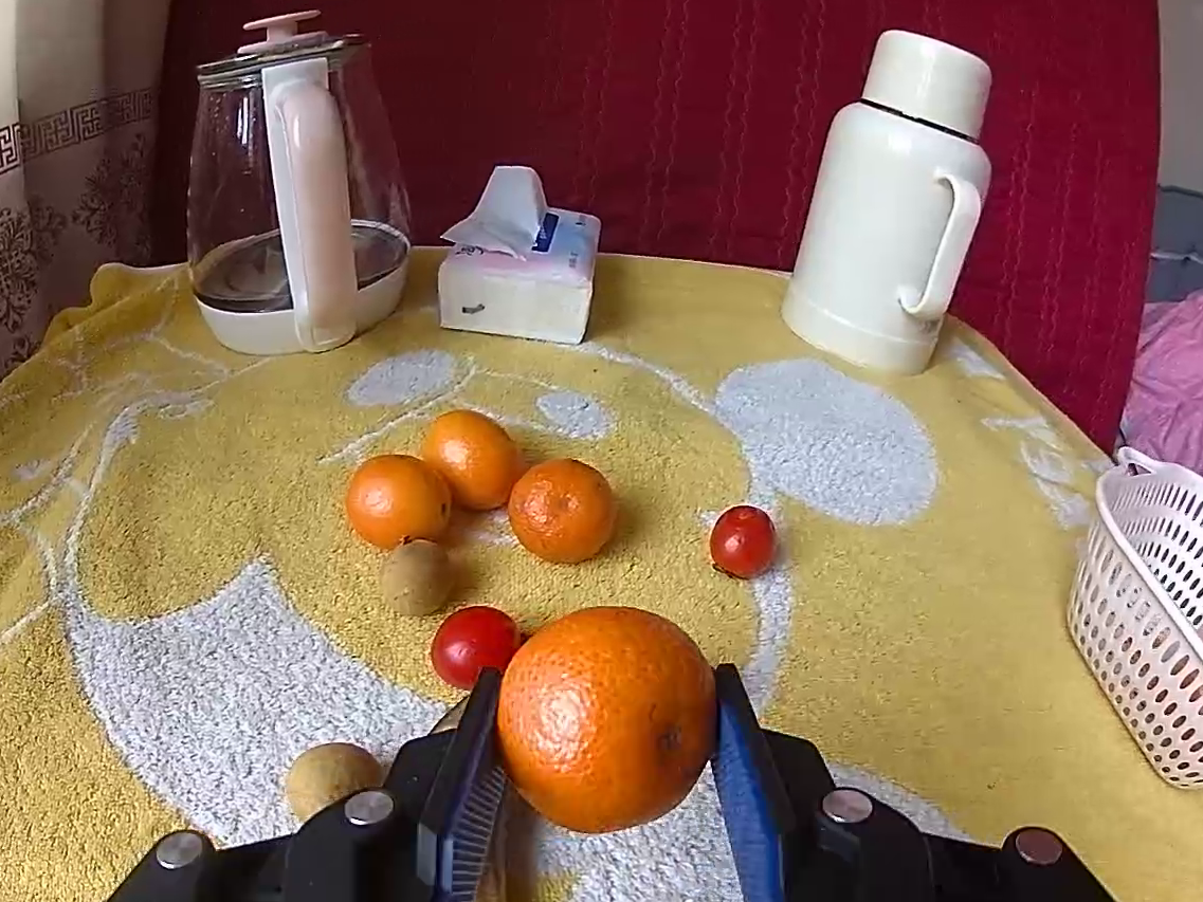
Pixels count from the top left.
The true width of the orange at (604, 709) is 3.6 cm.
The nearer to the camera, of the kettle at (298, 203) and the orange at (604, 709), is the orange.
